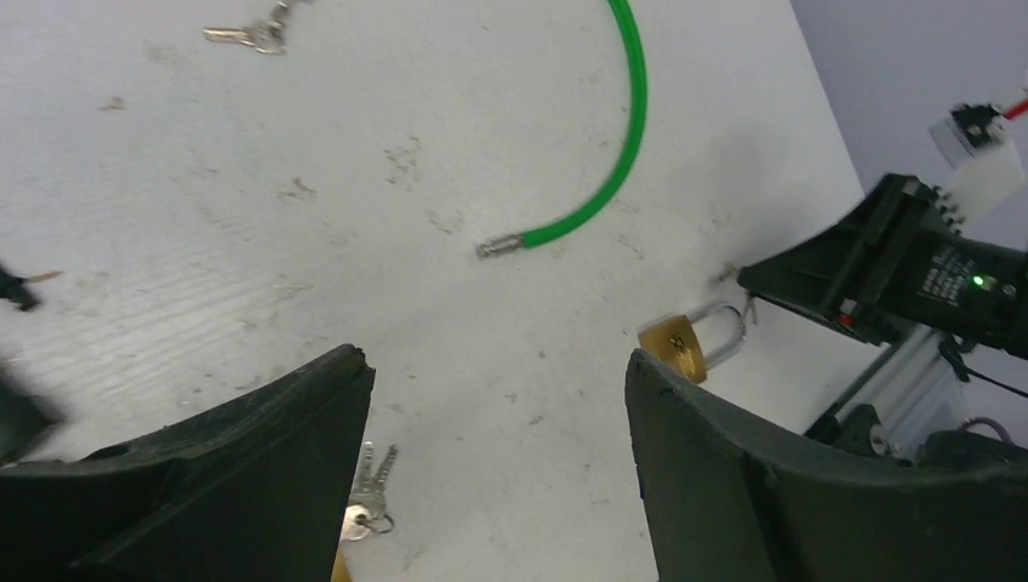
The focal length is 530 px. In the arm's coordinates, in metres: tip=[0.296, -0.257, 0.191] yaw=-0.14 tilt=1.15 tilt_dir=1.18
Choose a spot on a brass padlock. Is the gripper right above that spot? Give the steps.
Brass padlock: at (669, 340)
Spot straight below the gripper: (353, 379)
Gap right in the picture ≈ 0.234 m
Gap up in the picture ≈ 0.036 m
Picture right, in the arm's axes = (cos(yaw), sin(yaw)) = (cos(-0.14), sin(-0.14)) = (0.990, -0.140)
Picture up, in the arm's axes = (-sin(yaw), cos(yaw)) = (0.140, 0.990)
Move = gap right * picture right + gap up * picture up = 0.234 * (0.990, -0.140) + 0.036 * (0.140, 0.990) = (0.237, 0.003) m
Goal = tip + move = (0.296, -0.257) + (0.237, 0.003) = (0.533, -0.254) m
Length of the move = sqrt(0.237^2 + 0.003^2) = 0.237 m
Lined up (within 0.02 m)? 0.237 >= 0.02, so no
